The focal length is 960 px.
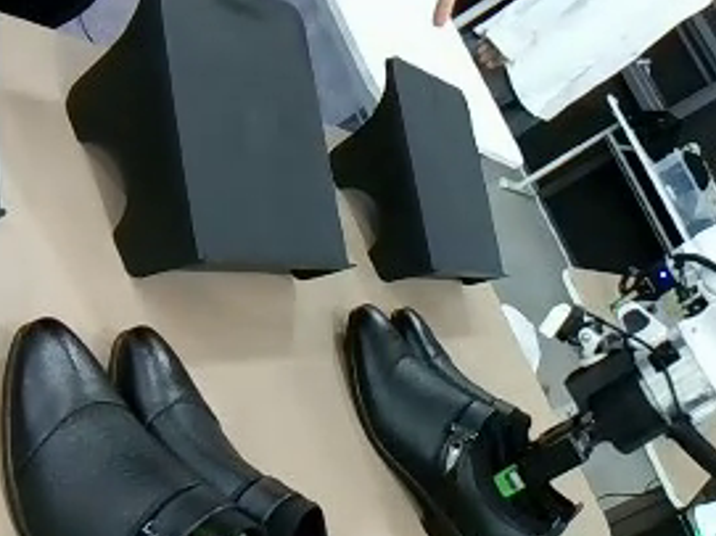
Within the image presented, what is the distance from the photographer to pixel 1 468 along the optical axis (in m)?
0.498

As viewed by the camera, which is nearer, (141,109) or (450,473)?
(141,109)

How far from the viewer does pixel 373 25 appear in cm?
143.5

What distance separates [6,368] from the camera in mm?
528

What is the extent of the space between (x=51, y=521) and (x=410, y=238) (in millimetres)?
603

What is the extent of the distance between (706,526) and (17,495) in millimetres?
1808

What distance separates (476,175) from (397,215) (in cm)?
19.1

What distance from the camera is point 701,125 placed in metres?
4.649

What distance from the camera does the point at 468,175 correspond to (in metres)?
1.150

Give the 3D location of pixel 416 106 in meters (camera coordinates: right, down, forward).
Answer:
(0.062, -0.180, 1.059)

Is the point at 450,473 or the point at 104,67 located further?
the point at 450,473

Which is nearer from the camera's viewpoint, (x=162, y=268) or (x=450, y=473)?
(x=162, y=268)

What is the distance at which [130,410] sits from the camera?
0.574 metres

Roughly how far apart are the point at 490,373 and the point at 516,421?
240 mm

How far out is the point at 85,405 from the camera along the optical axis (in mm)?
515

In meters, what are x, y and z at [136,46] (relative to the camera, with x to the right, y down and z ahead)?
(-0.167, -0.162, 0.687)

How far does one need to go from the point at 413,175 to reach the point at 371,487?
0.358 m

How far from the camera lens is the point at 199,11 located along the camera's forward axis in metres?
0.725

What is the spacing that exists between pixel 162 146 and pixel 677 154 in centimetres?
426.8

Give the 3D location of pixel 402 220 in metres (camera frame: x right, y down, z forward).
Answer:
(0.047, -0.051, 1.019)

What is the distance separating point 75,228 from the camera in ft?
2.158
